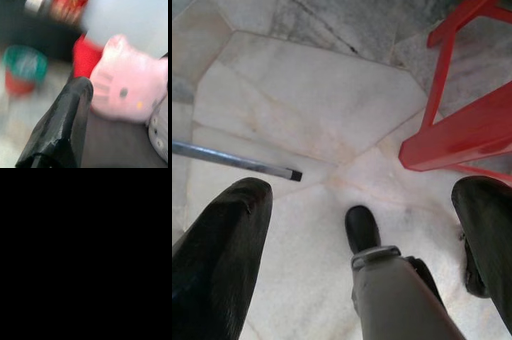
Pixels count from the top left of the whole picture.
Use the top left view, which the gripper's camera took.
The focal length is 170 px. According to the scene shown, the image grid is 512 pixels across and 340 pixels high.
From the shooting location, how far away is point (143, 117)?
715 millimetres

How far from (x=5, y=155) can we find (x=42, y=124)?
97.1 cm

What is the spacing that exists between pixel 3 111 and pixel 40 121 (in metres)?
1.098

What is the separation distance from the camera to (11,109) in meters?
1.088

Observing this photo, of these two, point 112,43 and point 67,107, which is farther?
point 112,43

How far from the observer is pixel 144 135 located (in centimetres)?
74.5

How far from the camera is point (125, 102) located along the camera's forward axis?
0.675 meters

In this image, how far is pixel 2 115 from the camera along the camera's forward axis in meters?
1.032

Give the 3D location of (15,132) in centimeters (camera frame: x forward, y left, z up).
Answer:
(100.8, 38.8, -27.9)

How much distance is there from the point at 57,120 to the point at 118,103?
63.1cm

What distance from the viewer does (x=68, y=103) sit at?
6.9cm

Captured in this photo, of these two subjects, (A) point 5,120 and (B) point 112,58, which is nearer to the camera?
(B) point 112,58

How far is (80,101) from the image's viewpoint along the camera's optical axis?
7.6cm

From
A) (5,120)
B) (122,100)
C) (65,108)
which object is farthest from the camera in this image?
(5,120)

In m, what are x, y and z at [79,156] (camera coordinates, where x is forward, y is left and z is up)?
(0.070, 0.002, -0.031)

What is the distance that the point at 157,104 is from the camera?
0.730m

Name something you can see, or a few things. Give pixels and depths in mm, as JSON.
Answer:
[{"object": "pink cat cushion", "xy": [130, 87], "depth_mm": 681}]

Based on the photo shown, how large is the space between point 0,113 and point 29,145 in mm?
1086
